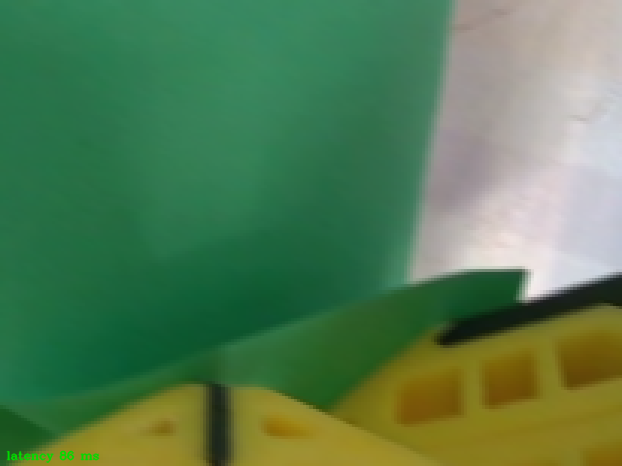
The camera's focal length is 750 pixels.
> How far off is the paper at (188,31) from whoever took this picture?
3.4 in
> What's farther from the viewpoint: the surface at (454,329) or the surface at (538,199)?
The surface at (538,199)
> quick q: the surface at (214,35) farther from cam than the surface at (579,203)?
Nope
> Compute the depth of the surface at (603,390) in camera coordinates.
4.1 in
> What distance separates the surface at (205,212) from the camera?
3.9 in
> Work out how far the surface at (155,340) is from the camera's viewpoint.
4.0 in
